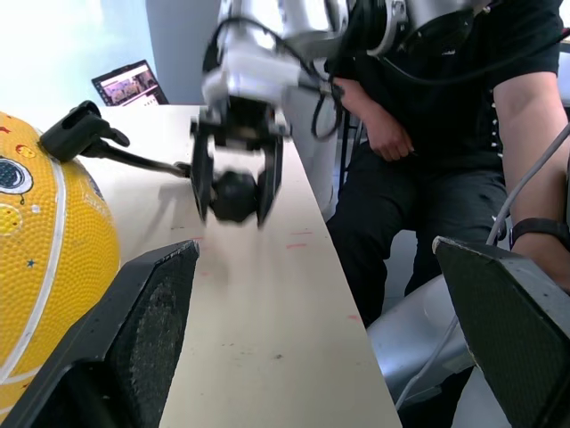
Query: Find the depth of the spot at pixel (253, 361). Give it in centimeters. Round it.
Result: Approximately 23 centimeters.
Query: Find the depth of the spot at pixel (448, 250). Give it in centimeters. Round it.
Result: Approximately 10 centimeters.
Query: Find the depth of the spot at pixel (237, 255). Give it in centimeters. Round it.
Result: Approximately 32 centimeters.
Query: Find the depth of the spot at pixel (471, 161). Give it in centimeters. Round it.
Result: Approximately 84 centimeters.
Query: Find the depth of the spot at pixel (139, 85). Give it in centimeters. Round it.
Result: Approximately 103 centimeters.
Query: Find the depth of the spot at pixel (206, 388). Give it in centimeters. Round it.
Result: Approximately 21 centimeters.
